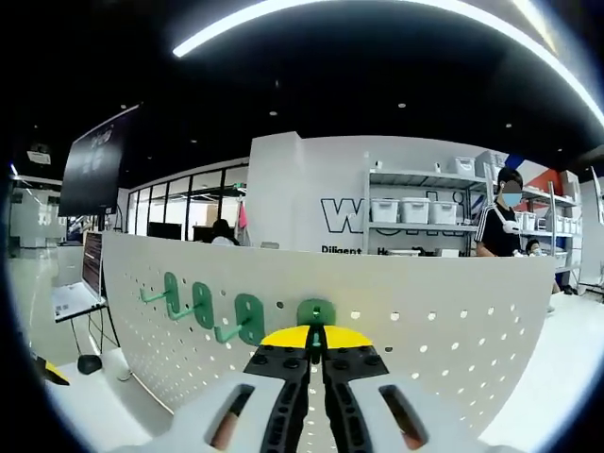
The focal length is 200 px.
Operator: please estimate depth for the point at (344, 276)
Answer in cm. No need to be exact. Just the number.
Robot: 12
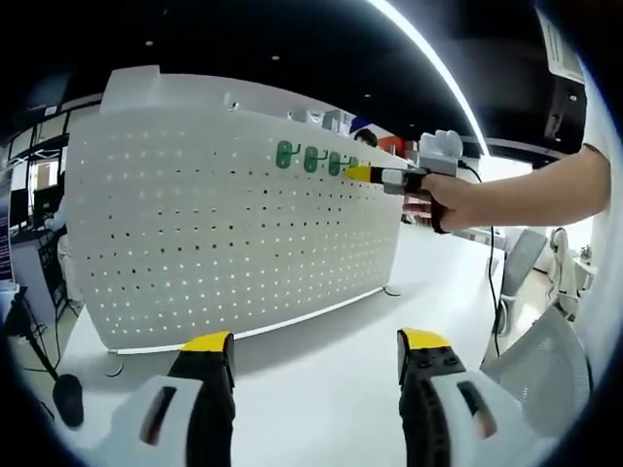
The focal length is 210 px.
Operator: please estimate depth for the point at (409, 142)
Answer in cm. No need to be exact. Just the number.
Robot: 426
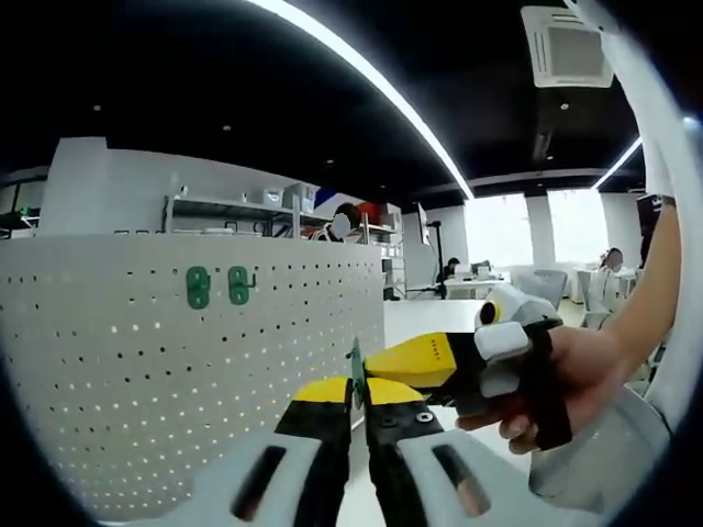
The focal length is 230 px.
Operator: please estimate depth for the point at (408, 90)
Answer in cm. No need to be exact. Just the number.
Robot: 201
